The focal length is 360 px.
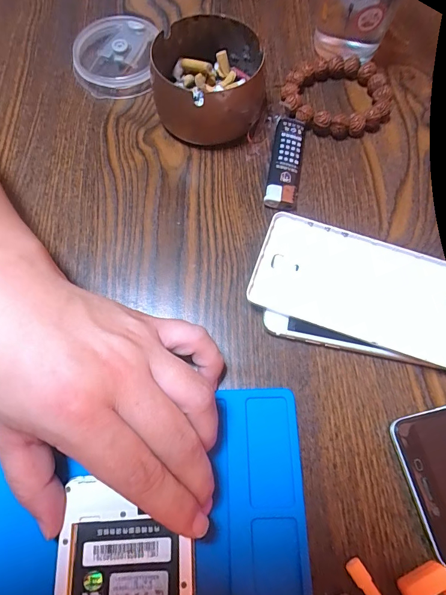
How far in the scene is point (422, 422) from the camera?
213mm

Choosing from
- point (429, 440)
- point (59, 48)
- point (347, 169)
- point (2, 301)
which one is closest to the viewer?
point (2, 301)

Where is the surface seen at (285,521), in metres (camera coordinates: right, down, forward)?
(0.034, 0.123, 0.199)

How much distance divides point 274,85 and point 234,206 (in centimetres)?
12.9

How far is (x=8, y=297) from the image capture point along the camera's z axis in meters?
0.181

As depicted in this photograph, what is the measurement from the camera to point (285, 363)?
233mm

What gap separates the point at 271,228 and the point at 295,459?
150 millimetres

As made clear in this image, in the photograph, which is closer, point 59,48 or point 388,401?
point 388,401

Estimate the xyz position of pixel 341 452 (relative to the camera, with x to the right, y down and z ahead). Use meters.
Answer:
(0.070, 0.091, 0.214)

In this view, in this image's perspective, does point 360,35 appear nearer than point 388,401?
No

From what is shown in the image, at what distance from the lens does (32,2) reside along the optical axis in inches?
13.78

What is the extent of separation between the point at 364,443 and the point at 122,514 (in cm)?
14.2

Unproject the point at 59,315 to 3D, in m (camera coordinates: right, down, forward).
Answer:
(-0.083, 0.009, 0.184)

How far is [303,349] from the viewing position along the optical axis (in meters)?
0.236

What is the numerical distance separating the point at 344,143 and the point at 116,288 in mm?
215

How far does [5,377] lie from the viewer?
16.2 cm

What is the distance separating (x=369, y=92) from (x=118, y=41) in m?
0.220

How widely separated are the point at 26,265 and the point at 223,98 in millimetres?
172

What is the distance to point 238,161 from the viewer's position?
28.9 cm

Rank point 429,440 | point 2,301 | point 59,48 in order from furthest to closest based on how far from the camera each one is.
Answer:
point 59,48, point 429,440, point 2,301

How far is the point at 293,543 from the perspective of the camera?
19.6cm

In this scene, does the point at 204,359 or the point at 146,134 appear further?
the point at 146,134

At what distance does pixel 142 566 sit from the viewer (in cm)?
18.8
